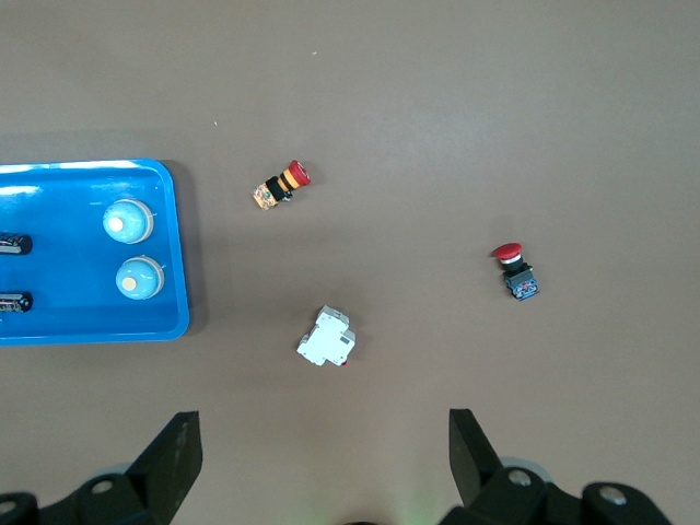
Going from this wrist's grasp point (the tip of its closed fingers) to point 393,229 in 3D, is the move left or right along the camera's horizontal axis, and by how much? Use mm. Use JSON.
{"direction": "right", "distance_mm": 70}

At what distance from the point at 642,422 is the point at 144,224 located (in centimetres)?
82.5

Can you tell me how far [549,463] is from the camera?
0.69 meters

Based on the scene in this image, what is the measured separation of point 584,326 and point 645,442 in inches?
9.15

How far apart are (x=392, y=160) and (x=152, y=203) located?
1.159 feet

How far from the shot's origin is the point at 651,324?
0.64 m

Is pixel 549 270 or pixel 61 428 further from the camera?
pixel 61 428

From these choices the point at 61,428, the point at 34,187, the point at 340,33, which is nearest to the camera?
the point at 340,33

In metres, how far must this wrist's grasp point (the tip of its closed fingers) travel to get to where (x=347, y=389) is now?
0.53

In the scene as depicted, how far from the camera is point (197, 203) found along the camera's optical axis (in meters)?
0.62

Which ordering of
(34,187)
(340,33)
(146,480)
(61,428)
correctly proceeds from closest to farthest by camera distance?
(146,480), (340,33), (34,187), (61,428)

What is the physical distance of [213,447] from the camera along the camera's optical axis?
697 mm

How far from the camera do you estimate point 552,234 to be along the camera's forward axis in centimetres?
61.5

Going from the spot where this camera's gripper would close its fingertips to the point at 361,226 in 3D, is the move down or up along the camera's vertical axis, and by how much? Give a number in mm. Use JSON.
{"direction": "up", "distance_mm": 114}

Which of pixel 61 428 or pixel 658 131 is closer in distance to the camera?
pixel 658 131

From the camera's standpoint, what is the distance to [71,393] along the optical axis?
68.2 cm

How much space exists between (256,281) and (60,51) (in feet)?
1.36

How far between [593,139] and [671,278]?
243 millimetres

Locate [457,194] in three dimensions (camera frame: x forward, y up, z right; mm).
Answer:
(607, 101, 151)

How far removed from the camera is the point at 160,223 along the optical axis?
2.035 feet

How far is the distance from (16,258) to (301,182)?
45.1 centimetres

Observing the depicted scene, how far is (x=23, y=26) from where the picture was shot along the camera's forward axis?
57.1 centimetres

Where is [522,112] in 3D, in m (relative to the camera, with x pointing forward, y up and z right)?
(0.582, 0.211, 0.235)

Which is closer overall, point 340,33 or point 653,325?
point 340,33

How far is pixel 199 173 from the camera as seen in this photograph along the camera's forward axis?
60.7cm

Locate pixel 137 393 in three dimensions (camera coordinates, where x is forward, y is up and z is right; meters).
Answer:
(0.680, -0.209, -0.348)

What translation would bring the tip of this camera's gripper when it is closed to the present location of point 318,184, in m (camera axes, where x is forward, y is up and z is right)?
(0.444, 0.175, -0.037)
